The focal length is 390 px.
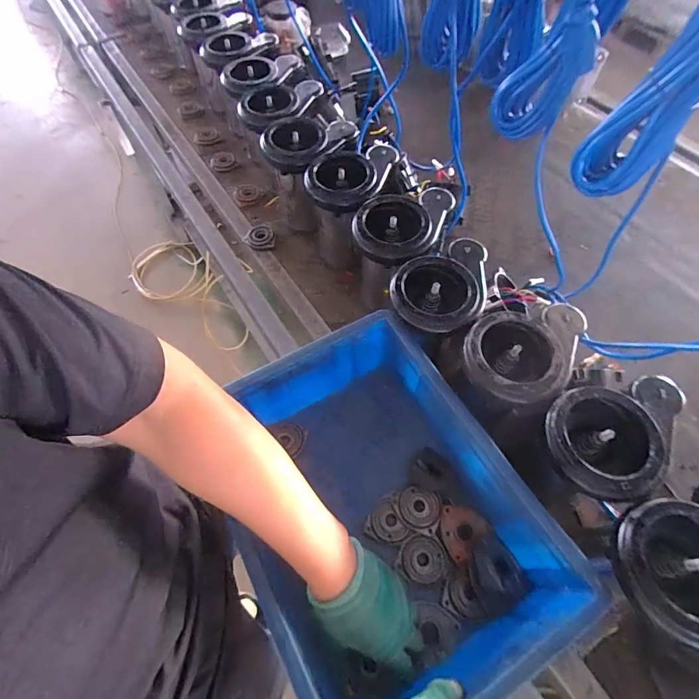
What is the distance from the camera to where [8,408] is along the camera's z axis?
21.9 centimetres

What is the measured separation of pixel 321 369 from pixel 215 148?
26.97 inches

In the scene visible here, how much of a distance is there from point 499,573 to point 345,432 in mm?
275

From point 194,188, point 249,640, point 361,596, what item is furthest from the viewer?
point 194,188

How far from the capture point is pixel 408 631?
407mm

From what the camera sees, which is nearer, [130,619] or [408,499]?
[130,619]

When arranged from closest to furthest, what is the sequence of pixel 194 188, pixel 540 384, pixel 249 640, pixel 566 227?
pixel 540 384
pixel 249 640
pixel 566 227
pixel 194 188

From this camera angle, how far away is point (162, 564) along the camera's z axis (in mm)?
345

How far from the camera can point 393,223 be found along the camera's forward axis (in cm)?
57.5

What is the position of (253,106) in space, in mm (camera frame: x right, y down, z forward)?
(-183, -464, 746)

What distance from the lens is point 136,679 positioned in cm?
28.0

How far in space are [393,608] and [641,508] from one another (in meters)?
0.263

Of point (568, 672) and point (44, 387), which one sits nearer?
point (44, 387)

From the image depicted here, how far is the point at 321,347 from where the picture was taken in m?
0.522

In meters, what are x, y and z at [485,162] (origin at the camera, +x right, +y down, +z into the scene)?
(0.318, -0.437, 0.912)

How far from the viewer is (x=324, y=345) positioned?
523mm

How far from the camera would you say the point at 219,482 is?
1.089ft

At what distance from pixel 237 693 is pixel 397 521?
0.279 m

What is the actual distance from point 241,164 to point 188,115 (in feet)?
0.843

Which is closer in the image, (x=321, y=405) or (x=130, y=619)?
(x=130, y=619)

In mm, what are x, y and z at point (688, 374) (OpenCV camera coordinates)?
(565, 41, 651)

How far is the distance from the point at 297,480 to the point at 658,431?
0.374 meters

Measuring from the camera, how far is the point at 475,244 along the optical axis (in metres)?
0.563
